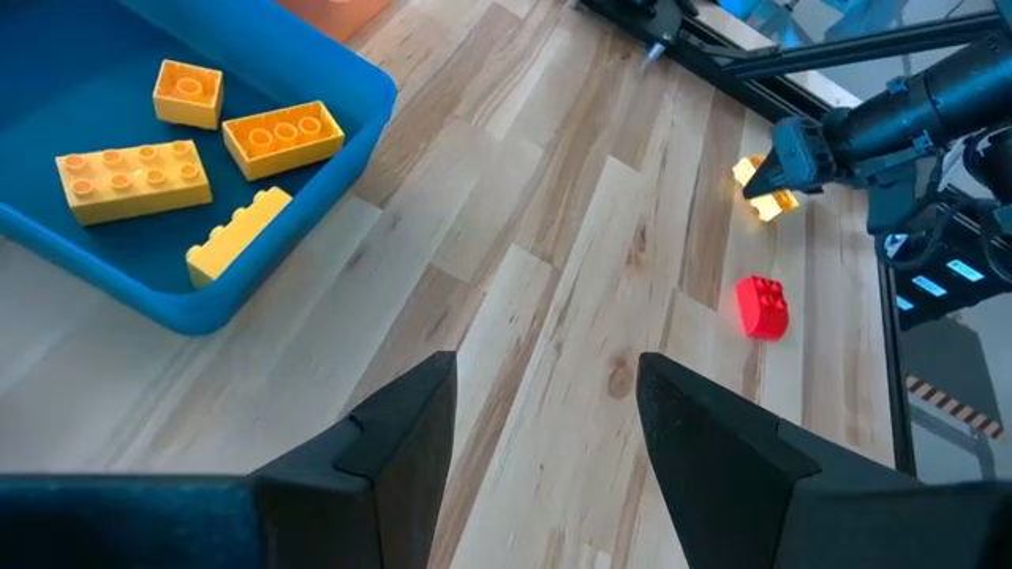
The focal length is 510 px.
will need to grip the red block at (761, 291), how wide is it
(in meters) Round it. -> 0.04 m
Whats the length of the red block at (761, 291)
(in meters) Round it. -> 0.05 m
